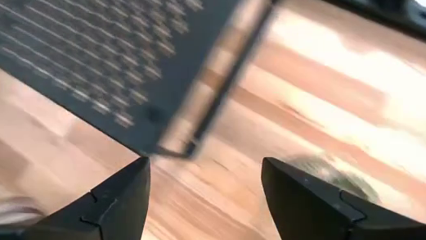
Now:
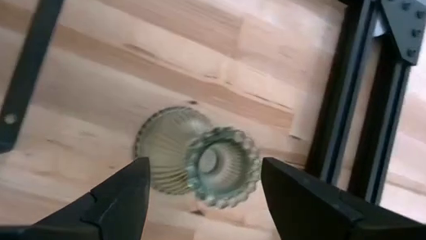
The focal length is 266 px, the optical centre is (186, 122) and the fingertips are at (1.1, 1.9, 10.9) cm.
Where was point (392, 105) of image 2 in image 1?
out of view
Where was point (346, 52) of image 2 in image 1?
out of view
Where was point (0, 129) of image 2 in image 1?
[188, 146]
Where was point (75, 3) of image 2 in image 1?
[252, 73]
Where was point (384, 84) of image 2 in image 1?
out of view
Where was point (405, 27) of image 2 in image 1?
out of view
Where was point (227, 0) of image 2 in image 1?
[371, 75]
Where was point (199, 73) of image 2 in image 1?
[336, 132]
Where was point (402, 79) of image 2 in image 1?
out of view
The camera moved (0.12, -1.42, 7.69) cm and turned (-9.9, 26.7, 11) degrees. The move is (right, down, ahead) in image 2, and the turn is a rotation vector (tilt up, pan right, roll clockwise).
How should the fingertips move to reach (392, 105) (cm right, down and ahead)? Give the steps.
Match in image 1: out of view, so can't triangulate
Depth by eye ≈ 25.2 cm
Right of the camera ≈ 19.7 cm
Down from the camera ≈ -1.6 cm
From the fingertips = (right, down, depth) − fingertips = (19.7, -1.6, 25.2) − (1.1, 1.9, 10.9) = (18.6, -3.5, 14.3) cm
Between the fingers? no
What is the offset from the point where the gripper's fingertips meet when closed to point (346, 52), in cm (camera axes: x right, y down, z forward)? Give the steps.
Match in image 1: out of view, so can't triangulate
Depth by eye ≈ 24.3 cm
Right of the camera ≈ 14.8 cm
Down from the camera ≈ -6.4 cm
From the fingertips = (right, down, depth) − fingertips = (14.8, -6.4, 24.3) − (1.1, 1.9, 10.9) = (13.7, -8.3, 13.4) cm
Between the fingers? no
